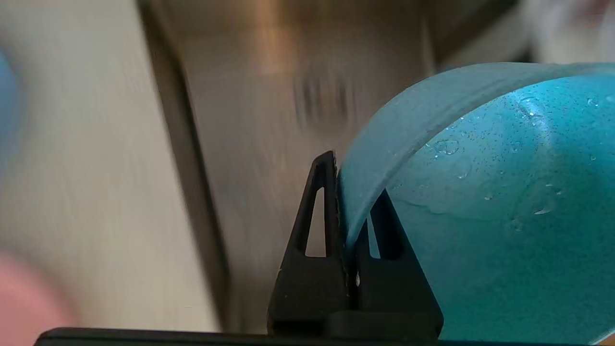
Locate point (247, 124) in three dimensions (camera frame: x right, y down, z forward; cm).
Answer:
(-11.0, -9.5, 56.1)

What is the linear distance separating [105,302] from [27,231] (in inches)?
3.66

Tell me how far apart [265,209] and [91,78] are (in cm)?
33.0

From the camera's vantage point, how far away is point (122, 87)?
29.6 centimetres

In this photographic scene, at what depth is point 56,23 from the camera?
28.4cm

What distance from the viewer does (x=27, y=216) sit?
0.272m

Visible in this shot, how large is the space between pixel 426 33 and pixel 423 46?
28 mm

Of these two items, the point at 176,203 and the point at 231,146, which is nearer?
the point at 176,203

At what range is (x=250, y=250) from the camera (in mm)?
541

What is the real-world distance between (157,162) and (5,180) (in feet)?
0.400

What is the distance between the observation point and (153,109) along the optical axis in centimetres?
30.6

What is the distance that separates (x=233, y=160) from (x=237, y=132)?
0.166ft

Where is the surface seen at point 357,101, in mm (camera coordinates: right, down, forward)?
(96, -151, 620)

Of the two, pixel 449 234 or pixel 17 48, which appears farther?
pixel 17 48

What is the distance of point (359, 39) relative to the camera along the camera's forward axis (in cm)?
63.2

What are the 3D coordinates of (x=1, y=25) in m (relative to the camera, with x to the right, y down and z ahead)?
(-0.272, -0.134, 0.275)

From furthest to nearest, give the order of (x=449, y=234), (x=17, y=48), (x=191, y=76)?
1. (x=191, y=76)
2. (x=17, y=48)
3. (x=449, y=234)

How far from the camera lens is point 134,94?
30.0 centimetres

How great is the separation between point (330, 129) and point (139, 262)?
40.4 cm

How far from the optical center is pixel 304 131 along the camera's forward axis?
588mm

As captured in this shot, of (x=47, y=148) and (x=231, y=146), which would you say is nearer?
(x=47, y=148)

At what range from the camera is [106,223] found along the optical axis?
0.957 feet

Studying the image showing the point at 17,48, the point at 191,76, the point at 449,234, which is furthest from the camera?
the point at 191,76
